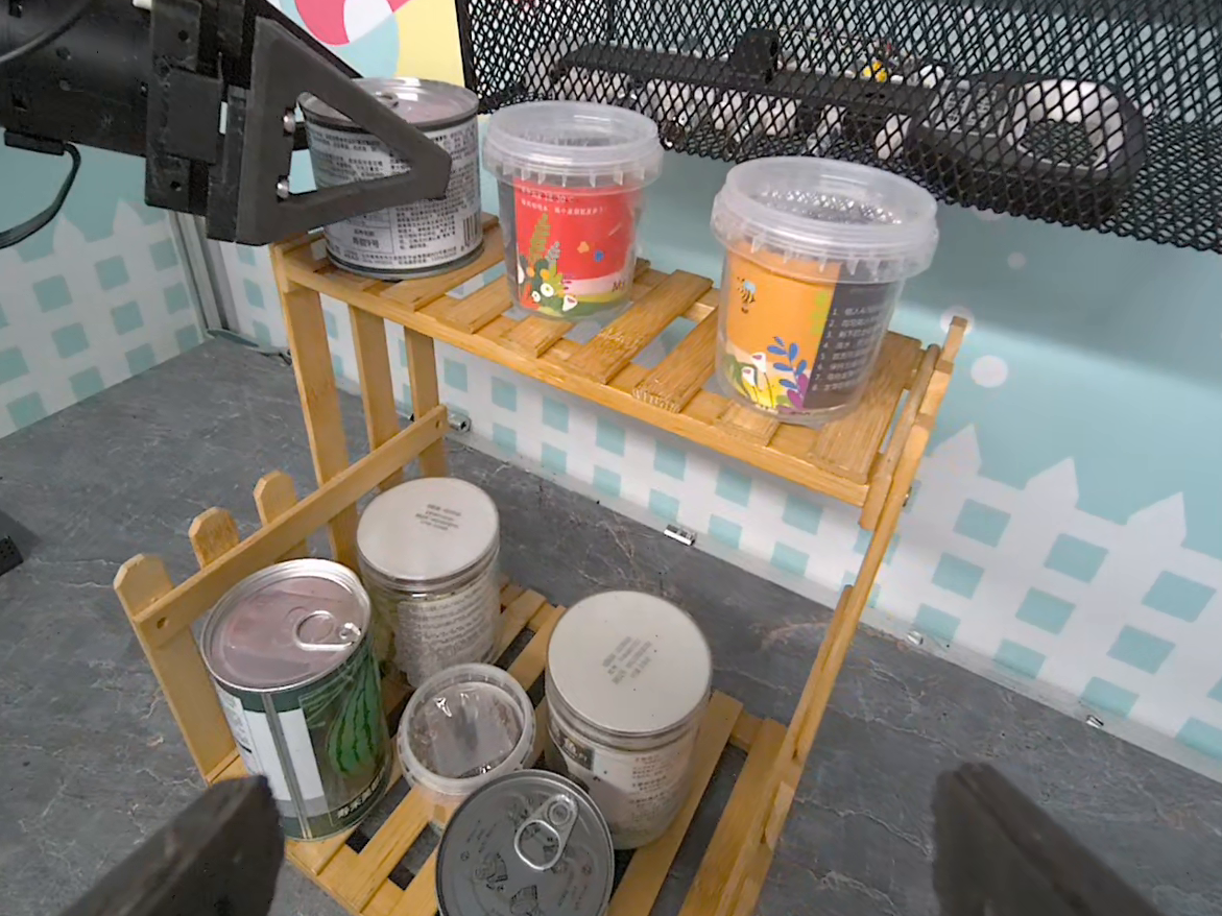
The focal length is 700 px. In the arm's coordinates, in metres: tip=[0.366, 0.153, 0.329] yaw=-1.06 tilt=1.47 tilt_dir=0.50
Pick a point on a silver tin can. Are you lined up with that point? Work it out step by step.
Silver tin can: at (420, 242)
Spot straight below the gripper: below the picture
Error right in the picture ~ -0.081 m
Error up in the picture ~ 0.246 m
Picture right, in the arm's axes = (cos(yaw), sin(yaw)) = (cos(-1.06), sin(-1.06)) = (0.489, -0.872)
Picture up, in the arm's axes = (-sin(yaw), cos(yaw)) = (0.872, 0.489)
Move = error right * picture right + error up * picture up = -0.081 * (0.489, -0.872) + 0.246 * (0.872, 0.489) = (0.175, 0.191) m
Goal = tip + move = (0.366, 0.153) + (0.175, 0.191) = (0.541, 0.344) m
Length of the move = sqrt(0.175**2 + 0.191**2) = 0.259 m
Lined up (within 0.02 m)? 0.259 >= 0.02, so no
